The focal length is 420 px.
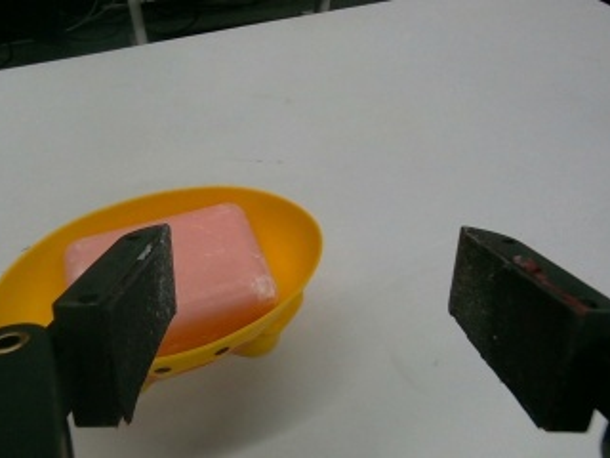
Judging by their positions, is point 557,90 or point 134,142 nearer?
point 134,142

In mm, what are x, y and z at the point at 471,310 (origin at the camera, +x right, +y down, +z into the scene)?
(36, 18, 93)

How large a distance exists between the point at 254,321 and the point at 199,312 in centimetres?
2.2

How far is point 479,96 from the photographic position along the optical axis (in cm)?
35.1

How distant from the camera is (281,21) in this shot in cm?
39.7

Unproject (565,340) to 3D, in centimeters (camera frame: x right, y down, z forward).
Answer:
(4.2, 1.8, 7.0)

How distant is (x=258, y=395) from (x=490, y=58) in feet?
1.194

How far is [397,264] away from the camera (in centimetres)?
23.7

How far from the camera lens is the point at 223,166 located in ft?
0.882

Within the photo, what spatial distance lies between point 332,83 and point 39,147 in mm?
225

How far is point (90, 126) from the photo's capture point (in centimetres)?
27.9

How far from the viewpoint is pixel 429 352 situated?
207 millimetres

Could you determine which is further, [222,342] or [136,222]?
[136,222]

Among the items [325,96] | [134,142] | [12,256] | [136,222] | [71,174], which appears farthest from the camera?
[325,96]

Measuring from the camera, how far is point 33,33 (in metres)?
1.235

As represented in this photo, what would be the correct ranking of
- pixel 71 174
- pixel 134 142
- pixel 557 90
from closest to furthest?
1. pixel 71 174
2. pixel 134 142
3. pixel 557 90

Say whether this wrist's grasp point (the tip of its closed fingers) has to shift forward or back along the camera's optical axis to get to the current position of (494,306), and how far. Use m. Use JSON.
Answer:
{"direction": "back", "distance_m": 0.028}

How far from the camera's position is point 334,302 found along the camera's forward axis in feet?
0.713

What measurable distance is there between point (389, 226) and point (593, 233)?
12.8 centimetres

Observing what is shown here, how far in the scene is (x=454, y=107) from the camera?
337mm

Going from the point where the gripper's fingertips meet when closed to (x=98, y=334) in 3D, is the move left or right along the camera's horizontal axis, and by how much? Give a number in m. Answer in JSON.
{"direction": "left", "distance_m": 0.034}

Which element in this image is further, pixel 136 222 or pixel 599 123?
pixel 599 123

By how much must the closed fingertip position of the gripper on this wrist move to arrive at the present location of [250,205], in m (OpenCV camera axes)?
(-0.026, -0.018, 0.074)

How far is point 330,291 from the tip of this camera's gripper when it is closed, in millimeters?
111

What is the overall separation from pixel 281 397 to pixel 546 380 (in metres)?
0.132

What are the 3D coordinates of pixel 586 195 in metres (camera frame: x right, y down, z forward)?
(0.187, -0.022, 0.290)

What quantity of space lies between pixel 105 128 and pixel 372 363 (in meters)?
0.232
